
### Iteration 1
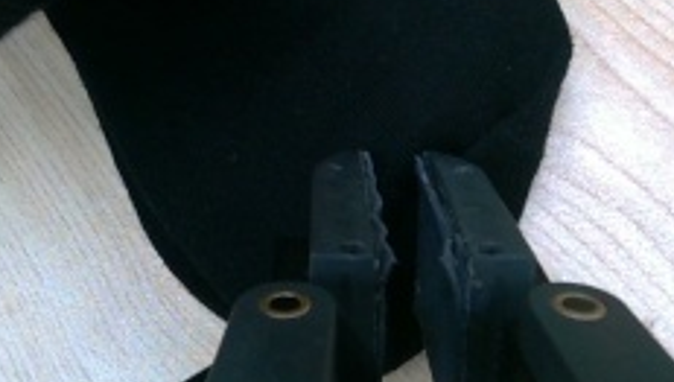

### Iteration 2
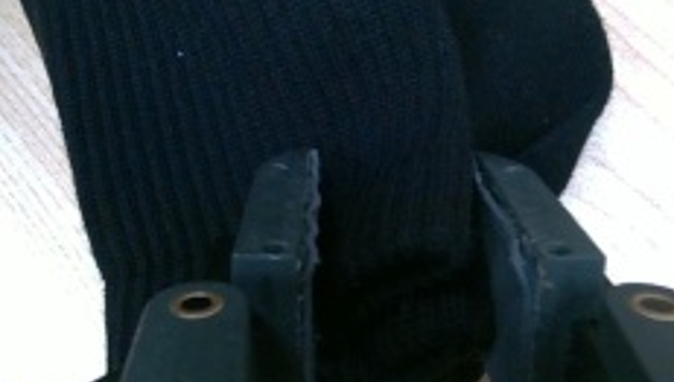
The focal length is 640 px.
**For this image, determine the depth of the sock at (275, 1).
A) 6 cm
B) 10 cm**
B

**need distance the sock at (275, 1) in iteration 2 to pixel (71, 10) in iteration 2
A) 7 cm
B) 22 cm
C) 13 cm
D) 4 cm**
D

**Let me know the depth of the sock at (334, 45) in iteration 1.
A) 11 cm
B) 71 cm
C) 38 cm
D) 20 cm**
A

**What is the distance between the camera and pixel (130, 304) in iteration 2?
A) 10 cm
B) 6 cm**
A

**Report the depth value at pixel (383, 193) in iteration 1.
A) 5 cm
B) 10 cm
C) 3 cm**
B

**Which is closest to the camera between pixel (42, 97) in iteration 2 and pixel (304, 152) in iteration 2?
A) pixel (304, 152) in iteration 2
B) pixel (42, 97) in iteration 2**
A

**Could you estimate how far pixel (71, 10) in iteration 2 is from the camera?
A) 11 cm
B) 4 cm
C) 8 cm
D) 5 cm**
A

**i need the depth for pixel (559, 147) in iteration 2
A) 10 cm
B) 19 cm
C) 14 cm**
A

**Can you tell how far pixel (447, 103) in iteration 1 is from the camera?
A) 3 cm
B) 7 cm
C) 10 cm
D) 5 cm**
C

